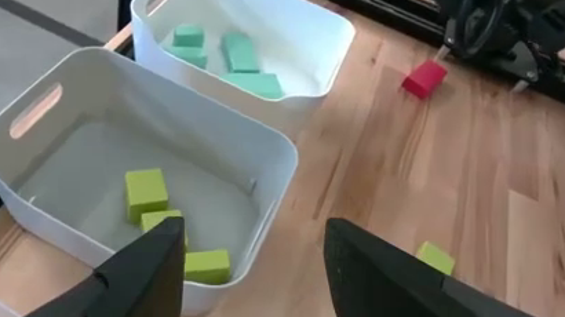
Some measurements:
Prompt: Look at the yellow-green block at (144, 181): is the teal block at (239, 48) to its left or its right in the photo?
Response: Right

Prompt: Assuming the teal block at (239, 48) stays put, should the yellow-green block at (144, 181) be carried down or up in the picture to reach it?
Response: Up

